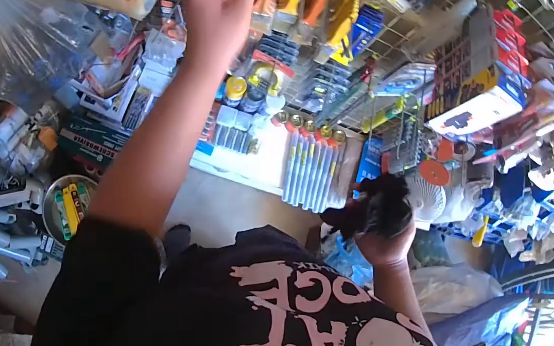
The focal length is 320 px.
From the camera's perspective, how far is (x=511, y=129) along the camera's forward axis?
539 millimetres

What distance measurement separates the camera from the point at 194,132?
0.36m

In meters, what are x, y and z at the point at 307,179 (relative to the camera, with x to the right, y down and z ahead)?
(0.119, 0.027, 1.236)

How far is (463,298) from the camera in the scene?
126.7 cm

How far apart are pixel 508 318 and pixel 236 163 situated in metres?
1.61

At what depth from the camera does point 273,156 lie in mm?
1195

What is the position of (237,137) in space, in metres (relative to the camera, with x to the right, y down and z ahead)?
(-0.144, -0.128, 1.151)

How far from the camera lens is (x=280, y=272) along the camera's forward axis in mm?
391

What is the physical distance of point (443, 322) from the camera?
129.1 centimetres

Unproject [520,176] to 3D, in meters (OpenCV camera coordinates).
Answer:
(0.954, 0.062, 0.977)

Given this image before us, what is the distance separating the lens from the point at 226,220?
155.9 centimetres

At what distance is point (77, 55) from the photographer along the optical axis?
57.2 centimetres

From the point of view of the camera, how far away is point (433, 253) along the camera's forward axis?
1.60 m
